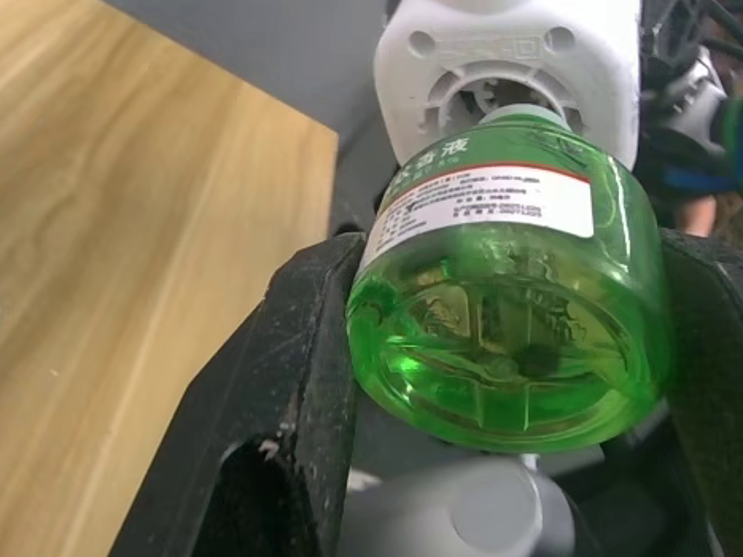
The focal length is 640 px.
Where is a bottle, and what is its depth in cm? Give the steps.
Pixel: (508, 325)
Edges: (350, 298), (660, 264)
Span in pixels = √((660 - 350)² + (298 - 264)²) = 312 px
Physical span ≈ 3.9 cm
Depth = focal length × physical span / span in pixels = 640 × 3.9 / 312 = 8.0 cm
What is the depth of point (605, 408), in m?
0.08
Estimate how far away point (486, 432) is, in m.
0.09
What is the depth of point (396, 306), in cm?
7.9
